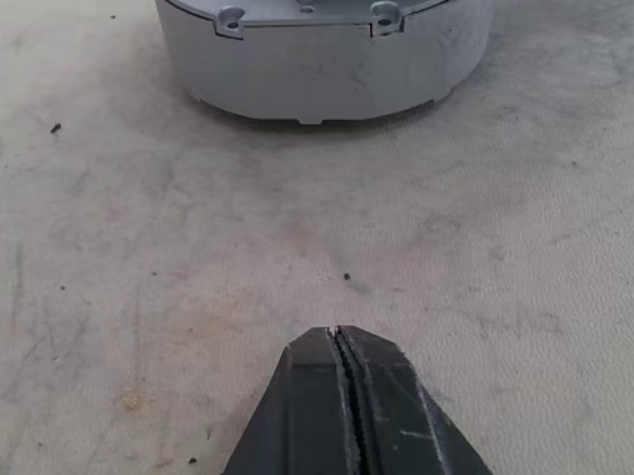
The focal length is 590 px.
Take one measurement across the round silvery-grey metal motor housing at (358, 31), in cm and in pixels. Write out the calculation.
Actual span ≈ 7.6 cm
Edge pixels: (163, 31), (489, 31)
Span in pixels = 489 - 163 = 326 px
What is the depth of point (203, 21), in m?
0.12
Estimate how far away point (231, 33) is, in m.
0.12
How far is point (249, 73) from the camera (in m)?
0.13
